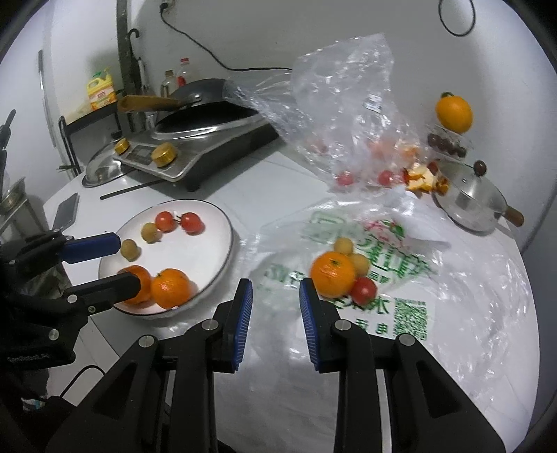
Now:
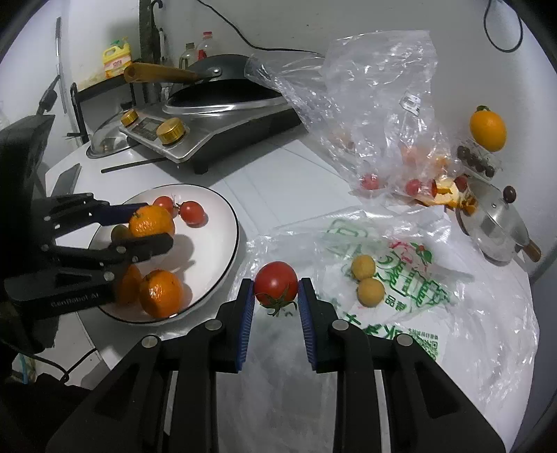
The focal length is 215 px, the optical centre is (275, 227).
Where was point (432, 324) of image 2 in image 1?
[417, 292]
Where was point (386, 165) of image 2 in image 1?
[356, 161]
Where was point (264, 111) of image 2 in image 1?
[244, 129]
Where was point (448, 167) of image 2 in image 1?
[420, 155]
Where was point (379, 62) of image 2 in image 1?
[339, 71]
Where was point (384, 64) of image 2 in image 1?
[344, 72]
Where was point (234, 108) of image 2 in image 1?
[217, 129]
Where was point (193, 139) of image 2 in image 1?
[184, 160]
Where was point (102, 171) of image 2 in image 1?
[101, 198]
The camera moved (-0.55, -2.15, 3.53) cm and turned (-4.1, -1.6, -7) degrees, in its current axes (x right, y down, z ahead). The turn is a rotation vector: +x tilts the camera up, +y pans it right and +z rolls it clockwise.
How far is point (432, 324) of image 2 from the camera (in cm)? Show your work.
Same point in image 1: (417, 292)
Lens distortion: too large to triangulate
Depth ≈ 15.9 cm
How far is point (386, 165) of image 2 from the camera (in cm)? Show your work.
Same point in image 1: (356, 161)
Lens distortion: too large to triangulate
Depth ≈ 26.3 cm
